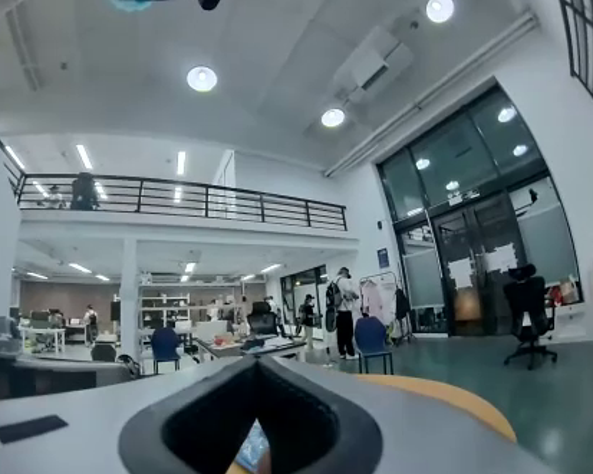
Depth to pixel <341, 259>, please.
Pixel <341, 259> sits about 5.72 meters away.

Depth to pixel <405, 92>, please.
Pixel <405, 92> sits about 3.93 meters away.

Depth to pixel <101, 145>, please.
Pixel <101, 145> sits about 3.37 meters away.

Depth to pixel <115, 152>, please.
Pixel <115, 152> sits about 3.69 meters away.

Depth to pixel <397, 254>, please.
Pixel <397, 254> sits about 4.64 meters away.

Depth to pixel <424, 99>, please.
Pixel <424, 99> sits about 3.74 meters away.

